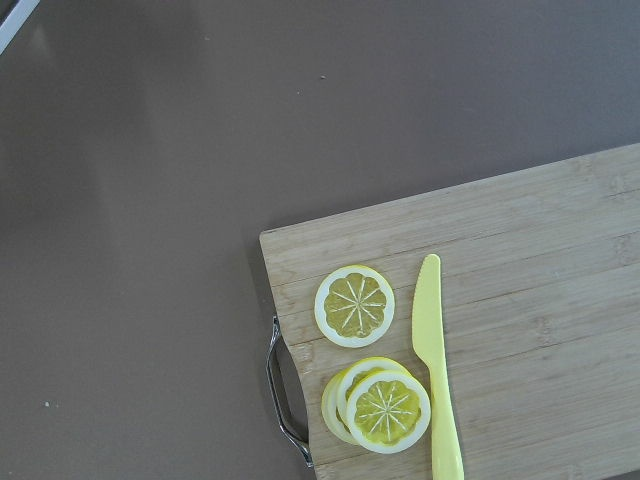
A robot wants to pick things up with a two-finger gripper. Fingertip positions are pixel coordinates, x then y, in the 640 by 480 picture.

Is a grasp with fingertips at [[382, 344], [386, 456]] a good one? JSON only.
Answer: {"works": true}

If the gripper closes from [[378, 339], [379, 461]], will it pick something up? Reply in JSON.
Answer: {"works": true}

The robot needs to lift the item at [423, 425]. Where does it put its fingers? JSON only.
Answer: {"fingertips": [[364, 460], [394, 343]]}

